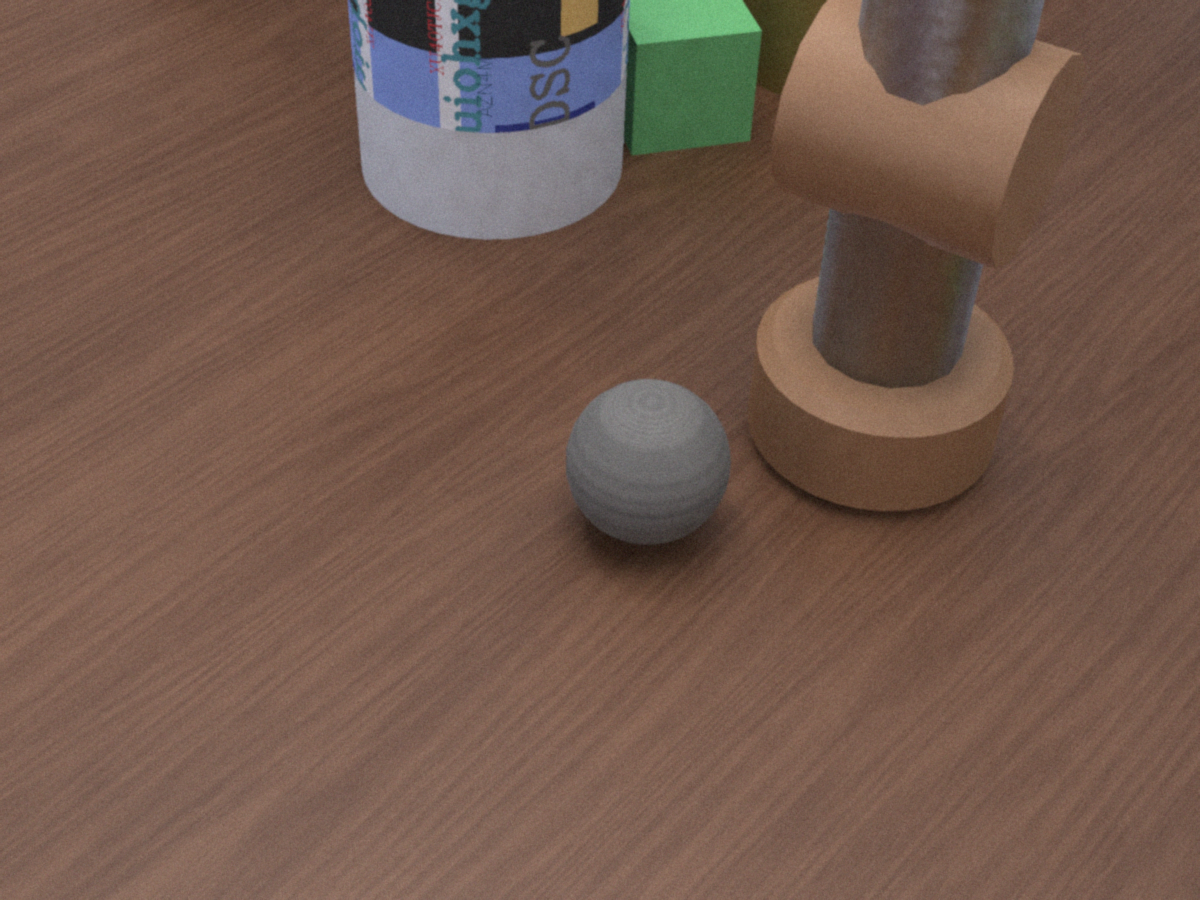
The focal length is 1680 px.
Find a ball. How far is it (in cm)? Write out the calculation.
Location: (648, 461)
Edges: (648, 379), (648, 544)
Span in the image = 544 - 379 = 165 px
True span: about 4.2 cm
Depth = focal length * true span / span in the image = 1680 * 4.2 / 165 = 42.8 cm
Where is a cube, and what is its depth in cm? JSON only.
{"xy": [689, 74], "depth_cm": 55.8}
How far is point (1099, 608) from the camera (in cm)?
43.2
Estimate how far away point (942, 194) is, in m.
0.384
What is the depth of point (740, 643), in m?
0.420
